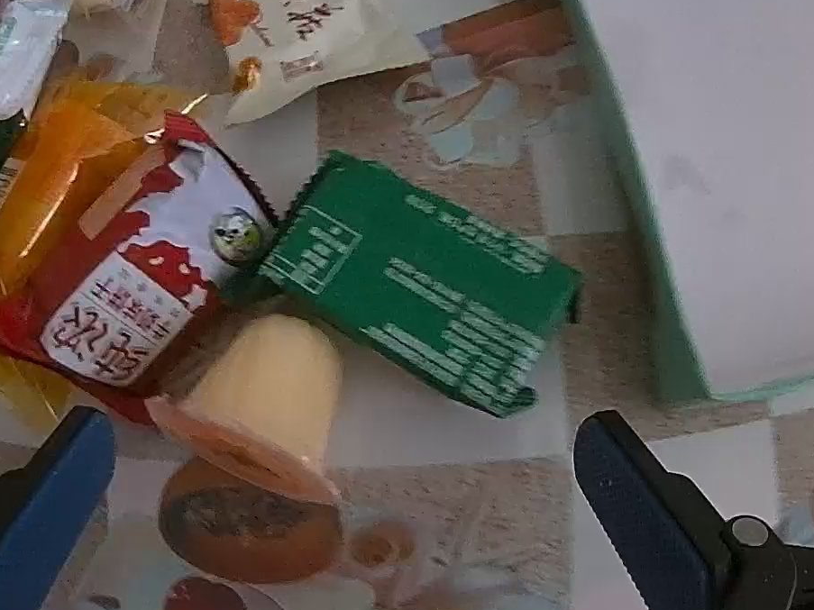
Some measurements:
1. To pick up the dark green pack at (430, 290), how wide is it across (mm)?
about 40 millimeters
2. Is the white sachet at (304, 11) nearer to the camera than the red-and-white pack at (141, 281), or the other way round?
the red-and-white pack
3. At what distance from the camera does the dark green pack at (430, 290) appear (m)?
about 0.127 meters
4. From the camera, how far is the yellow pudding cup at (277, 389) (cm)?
about 12.0 centimeters
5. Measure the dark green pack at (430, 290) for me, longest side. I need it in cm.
about 7.2 centimeters
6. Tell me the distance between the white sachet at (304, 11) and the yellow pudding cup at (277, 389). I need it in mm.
about 120 millimeters
